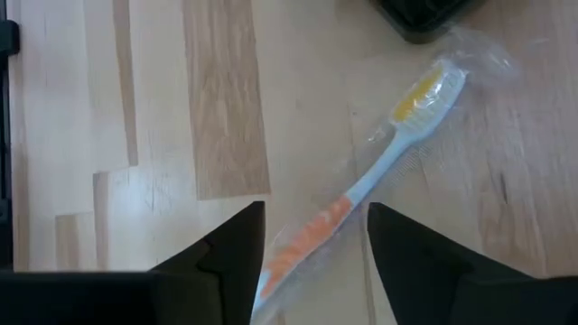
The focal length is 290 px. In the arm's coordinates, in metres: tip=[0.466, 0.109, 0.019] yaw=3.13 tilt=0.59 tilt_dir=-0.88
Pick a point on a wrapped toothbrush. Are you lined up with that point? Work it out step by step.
Wrapped toothbrush: pixel (384, 158)
Spot straight below the gripper: (334, 208)
Error right in the image ≈ 0.022 m
Error up in the image ≈ 0.022 m
Image right, in the arm's axes = (cos(yaw), sin(yaw)) = (cos(3.13), sin(3.13)) = (-1.000, 0.012)
Image up, in the arm's axes = (-sin(yaw), cos(yaw)) = (-0.012, -1.000)
Move = error right × image right + error up × image up = 0.022 × (-1.000, 0.012) + 0.022 × (-0.012, -1.000) = (-0.022, -0.022) m
Goal = tip + move = (0.466, 0.109) + (-0.022, -0.022) = (0.444, 0.087) m
Length of the move = √((-0.022)² + (-0.022)²) = 0.031 m
Lined up (within 0.02 m)? 0.031 ≥ 0.02, so no
